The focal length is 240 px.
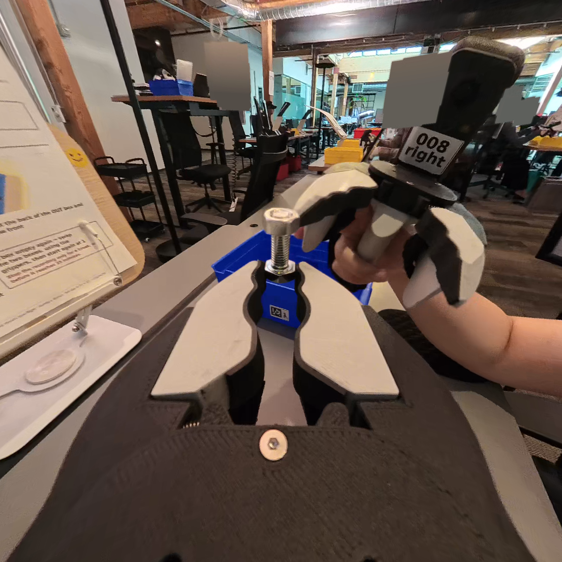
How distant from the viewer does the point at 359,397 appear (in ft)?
0.206

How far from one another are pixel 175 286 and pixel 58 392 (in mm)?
285

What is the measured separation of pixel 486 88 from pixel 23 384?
621 millimetres

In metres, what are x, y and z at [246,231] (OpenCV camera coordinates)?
(-0.127, -0.179, 0.862)

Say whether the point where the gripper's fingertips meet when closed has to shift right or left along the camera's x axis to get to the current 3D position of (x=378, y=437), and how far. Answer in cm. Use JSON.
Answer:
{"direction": "right", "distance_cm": 2.2}

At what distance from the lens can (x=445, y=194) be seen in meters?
0.181

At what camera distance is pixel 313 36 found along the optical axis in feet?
16.241

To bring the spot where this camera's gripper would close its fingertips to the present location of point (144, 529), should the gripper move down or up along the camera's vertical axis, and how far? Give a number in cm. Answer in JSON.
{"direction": "down", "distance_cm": 5.1}

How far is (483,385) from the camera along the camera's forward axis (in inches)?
14.31

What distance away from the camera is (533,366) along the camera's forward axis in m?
0.306

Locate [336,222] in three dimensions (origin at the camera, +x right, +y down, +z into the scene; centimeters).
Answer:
(4.3, -4.5, 18.2)

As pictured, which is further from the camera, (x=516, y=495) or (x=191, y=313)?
(x=516, y=495)

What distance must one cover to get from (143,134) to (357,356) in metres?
2.118

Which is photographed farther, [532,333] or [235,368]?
[532,333]

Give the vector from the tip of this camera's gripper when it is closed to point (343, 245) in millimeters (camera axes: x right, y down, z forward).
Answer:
(59, -24, 77)

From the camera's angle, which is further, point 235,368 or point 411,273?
point 411,273

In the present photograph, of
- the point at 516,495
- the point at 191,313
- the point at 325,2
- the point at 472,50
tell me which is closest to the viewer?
the point at 191,313

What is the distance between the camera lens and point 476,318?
0.317 metres

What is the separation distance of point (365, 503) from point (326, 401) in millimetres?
27

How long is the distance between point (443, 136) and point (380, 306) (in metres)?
0.391

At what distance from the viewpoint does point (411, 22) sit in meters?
4.322

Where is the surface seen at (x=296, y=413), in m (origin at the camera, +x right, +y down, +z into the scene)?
(0.022, 0.185, 0.329)

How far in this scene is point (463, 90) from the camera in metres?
0.158

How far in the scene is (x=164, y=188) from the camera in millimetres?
4157

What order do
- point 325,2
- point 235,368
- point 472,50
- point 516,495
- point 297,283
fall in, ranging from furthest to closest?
point 325,2, point 516,495, point 472,50, point 297,283, point 235,368

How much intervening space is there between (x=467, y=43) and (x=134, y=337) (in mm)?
544

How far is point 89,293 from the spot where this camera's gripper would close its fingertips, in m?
0.311
